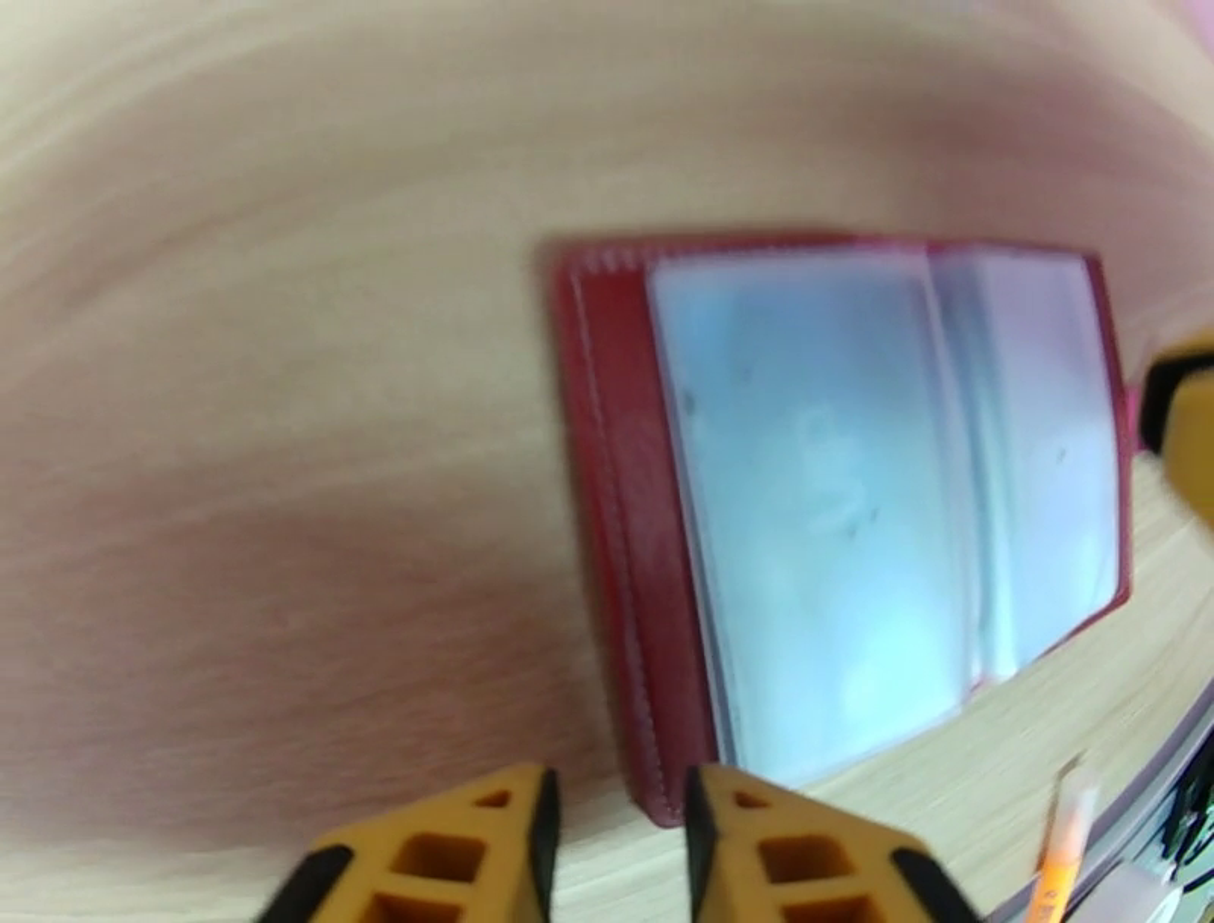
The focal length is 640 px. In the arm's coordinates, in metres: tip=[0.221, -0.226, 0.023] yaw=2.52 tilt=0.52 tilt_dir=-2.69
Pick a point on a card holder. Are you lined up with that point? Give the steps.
Card holder: pixel (820, 536)
Going straight down, the gripper lands at: (596, 740)
Offset right in the picture ≈ 0.036 m
Offset up in the picture ≈ 0.038 m
Picture right, in the arm's axes = (cos(yaw), sin(yaw)) = (cos(2.52), sin(2.52)) = (-0.813, 0.582)
Picture up, in the arm's axes = (-sin(yaw), cos(yaw)) = (-0.582, -0.813)
Move = offset right × picture right + offset up × picture up = 0.036 × (-0.813, 0.582) + 0.038 × (-0.582, -0.813) = (-0.051, -0.010) m
Target = tip + move = (0.221, -0.226) + (-0.051, -0.010) = (0.170, -0.236) m
Length of the move = √((-0.051)² + (-0.010)²) = 0.052 m
Lined up (within 0.02 m)? 0.052 ≥ 0.02, so no
